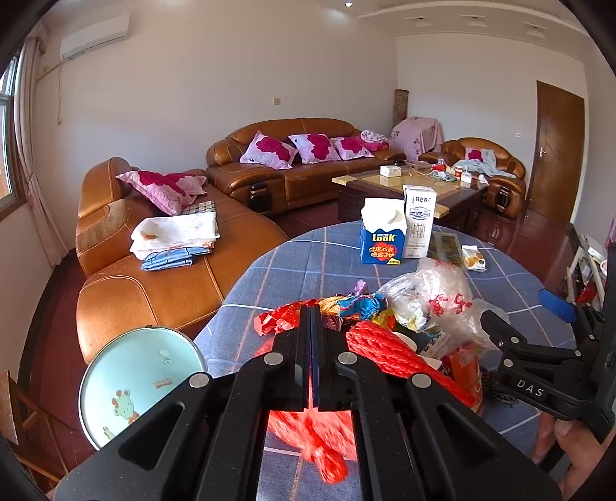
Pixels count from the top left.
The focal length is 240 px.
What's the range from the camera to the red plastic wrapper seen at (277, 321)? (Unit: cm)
~25.0 centimetres
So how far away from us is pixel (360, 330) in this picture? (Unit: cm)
~16.7 centimetres
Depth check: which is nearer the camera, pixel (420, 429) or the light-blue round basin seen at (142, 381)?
Pixel (420, 429)
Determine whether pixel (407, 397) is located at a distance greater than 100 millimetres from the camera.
No
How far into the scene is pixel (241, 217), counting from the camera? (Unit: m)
~1.132 metres
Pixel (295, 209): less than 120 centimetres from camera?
No
